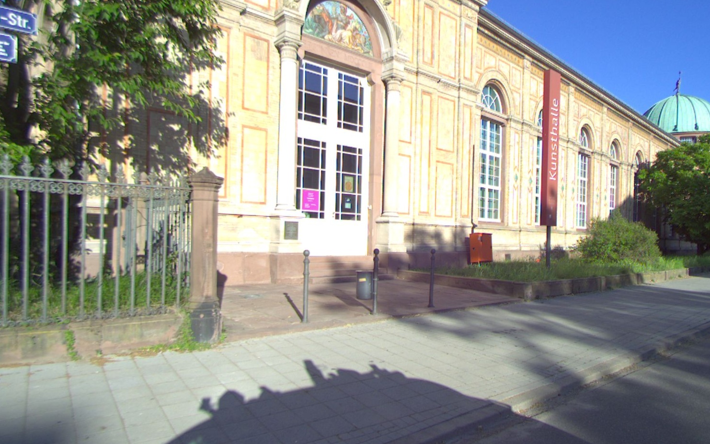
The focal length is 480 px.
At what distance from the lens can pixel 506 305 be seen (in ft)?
30.8

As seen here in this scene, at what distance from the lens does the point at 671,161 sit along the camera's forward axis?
3132 cm

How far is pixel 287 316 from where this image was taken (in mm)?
7492

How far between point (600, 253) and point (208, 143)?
17.0 metres

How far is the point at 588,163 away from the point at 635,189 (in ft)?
24.3

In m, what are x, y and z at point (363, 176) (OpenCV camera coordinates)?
(0.27, -1.30, 14.44)

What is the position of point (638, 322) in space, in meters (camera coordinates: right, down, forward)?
(4.90, 1.67, 7.84)

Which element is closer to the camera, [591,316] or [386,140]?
[591,316]

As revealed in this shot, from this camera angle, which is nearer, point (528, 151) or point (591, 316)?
point (591, 316)

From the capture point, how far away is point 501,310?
869 cm

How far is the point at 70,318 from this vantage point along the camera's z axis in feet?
17.5

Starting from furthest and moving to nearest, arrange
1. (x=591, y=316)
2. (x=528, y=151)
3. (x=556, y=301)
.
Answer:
(x=528, y=151), (x=556, y=301), (x=591, y=316)

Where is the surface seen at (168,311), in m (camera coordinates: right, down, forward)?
(-2.22, 1.04, 5.83)

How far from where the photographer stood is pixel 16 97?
8.86 metres

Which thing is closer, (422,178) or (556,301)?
(556,301)

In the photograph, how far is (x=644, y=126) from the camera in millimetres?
33170

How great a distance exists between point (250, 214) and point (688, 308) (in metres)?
10.1

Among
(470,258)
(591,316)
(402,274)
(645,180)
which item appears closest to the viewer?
(591,316)

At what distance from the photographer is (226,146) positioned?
37.5ft

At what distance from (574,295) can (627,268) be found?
15.7 feet

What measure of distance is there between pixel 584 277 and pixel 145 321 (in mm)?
10667

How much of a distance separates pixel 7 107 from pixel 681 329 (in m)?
12.9

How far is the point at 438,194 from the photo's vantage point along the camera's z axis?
52.5 ft
